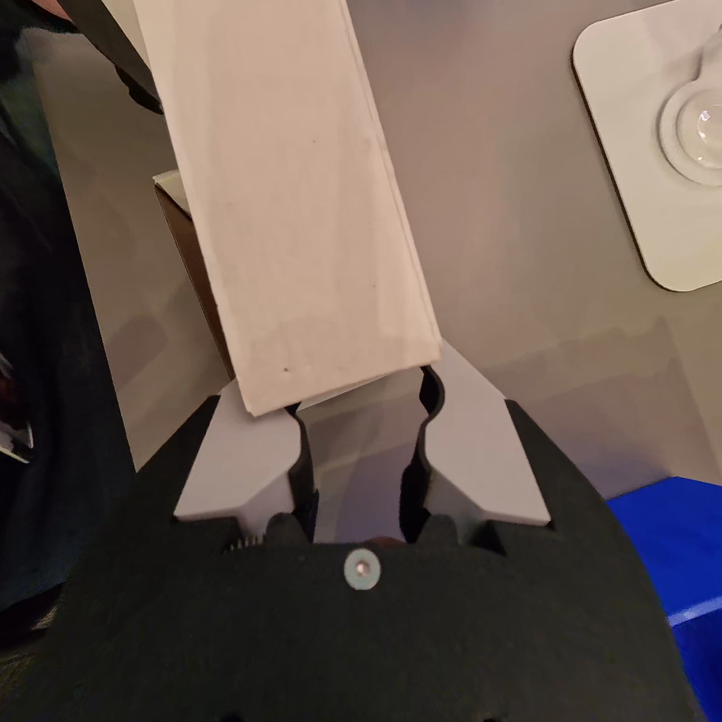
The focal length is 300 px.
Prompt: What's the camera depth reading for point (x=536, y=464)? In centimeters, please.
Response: Roughly 7.2 centimetres.

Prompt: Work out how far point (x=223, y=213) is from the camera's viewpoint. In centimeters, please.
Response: Roughly 7.4 centimetres.

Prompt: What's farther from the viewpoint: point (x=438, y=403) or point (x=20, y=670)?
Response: Point (x=20, y=670).

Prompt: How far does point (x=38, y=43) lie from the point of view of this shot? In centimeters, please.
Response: Roughly 22.6 centimetres.

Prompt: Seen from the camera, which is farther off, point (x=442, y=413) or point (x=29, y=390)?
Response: Point (x=29, y=390).

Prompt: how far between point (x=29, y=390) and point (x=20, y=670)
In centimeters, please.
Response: Roughly 15.5 centimetres.

